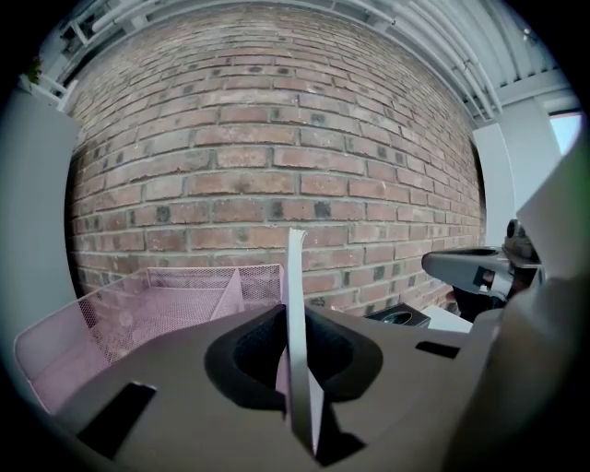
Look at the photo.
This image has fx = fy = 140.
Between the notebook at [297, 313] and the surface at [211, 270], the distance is 26 centimeters.
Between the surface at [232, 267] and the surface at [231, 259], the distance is 2 centimeters.
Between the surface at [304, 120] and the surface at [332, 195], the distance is 20 centimeters.
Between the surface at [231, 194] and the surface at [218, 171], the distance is 6 centimeters.
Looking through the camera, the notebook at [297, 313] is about 9 centimeters away.
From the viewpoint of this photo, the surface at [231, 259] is 28 centimeters away.
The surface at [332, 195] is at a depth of 31 centimeters.
